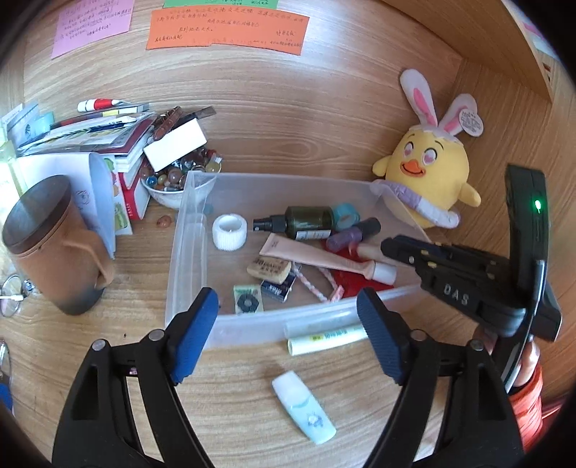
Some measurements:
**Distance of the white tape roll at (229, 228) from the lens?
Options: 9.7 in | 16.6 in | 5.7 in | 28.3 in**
9.7 in

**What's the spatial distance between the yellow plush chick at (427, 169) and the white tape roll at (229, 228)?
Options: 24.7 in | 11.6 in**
11.6 in

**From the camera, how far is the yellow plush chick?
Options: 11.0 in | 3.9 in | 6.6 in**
11.0 in

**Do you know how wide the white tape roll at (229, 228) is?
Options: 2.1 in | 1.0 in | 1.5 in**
1.5 in

